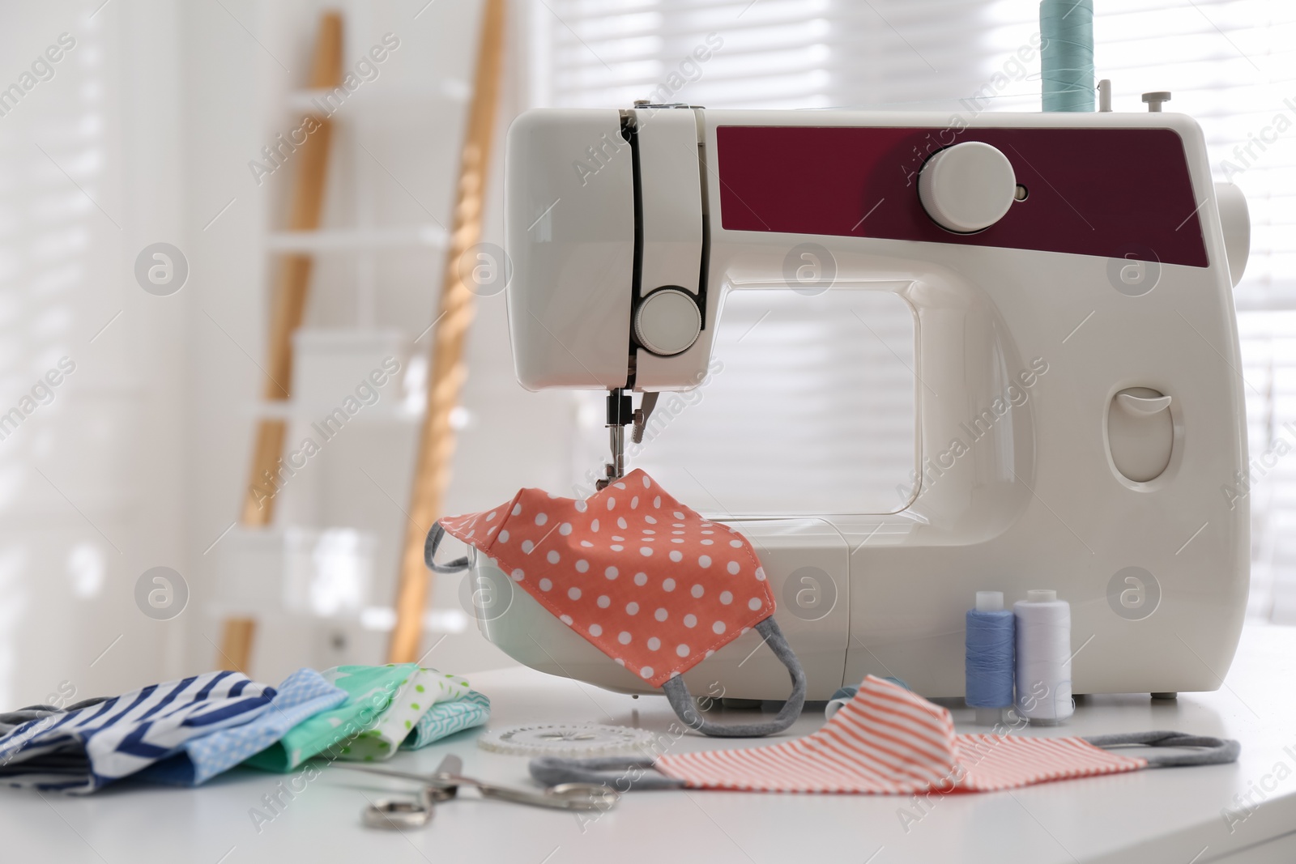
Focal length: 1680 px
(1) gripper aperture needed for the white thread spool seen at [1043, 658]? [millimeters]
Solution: 24 mm
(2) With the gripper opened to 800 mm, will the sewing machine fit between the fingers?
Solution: yep
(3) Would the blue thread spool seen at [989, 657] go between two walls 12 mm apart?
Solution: nope
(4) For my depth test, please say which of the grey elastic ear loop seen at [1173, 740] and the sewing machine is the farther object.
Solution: the sewing machine
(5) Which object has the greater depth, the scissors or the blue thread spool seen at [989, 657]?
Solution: the blue thread spool
